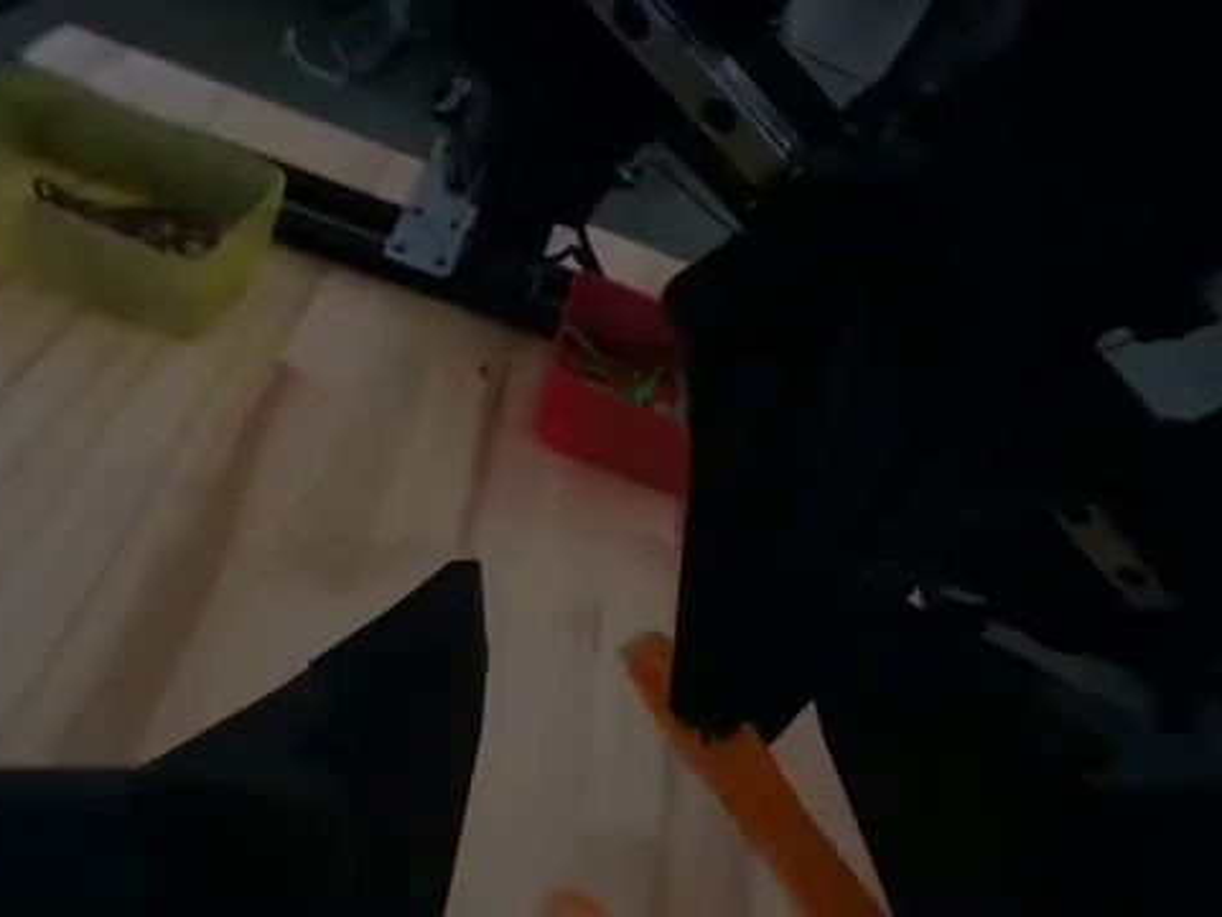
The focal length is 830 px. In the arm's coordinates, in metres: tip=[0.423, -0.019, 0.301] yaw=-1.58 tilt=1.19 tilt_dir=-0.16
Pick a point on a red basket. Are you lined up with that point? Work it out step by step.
Red basket: pixel (609, 431)
Spot straight below the gripper: below the picture
Error right in the picture ≈ 0.103 m
Error up in the picture ≈ 0.339 m
Picture right, in the arm's axes = (cos(yaw), sin(yaw)) = (cos(-1.58), sin(-1.58)) = (-0.009, -1.000)
Picture up, in the arm's axes = (-sin(yaw), cos(yaw)) = (1.000, -0.009)
Move = error right × picture right + error up × picture up = 0.103 × (-0.009, -1.000) + 0.339 × (1.000, -0.009) = (0.338, -0.106) m
New position = tip + move = (0.423, -0.019) + (0.338, -0.106) = (0.761, -0.125) m
Length of the move = √(0.338² + (-0.106)²) = 0.354 m
Lined up (within 0.02 m)? 0.354 ≥ 0.02, so no
